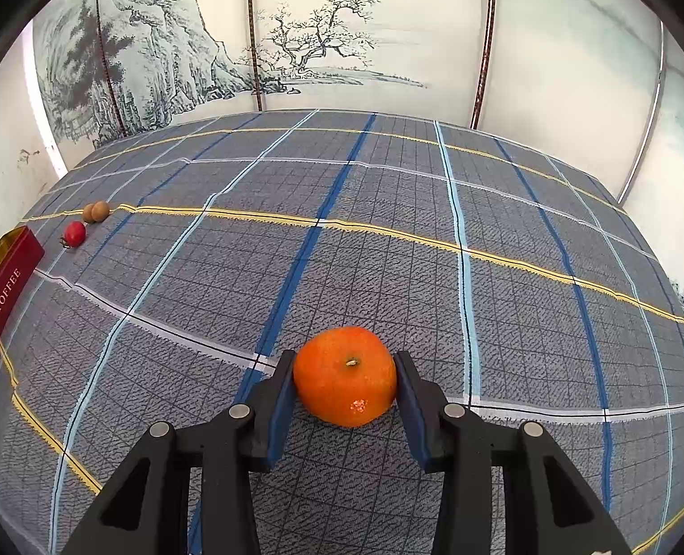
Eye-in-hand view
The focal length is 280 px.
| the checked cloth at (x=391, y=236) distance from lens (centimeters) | 18.8 |
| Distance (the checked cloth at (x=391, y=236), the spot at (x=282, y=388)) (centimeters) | 13.2 |
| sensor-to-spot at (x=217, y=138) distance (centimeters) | 35.3 |
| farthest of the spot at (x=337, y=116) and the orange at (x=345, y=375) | spot at (x=337, y=116) |
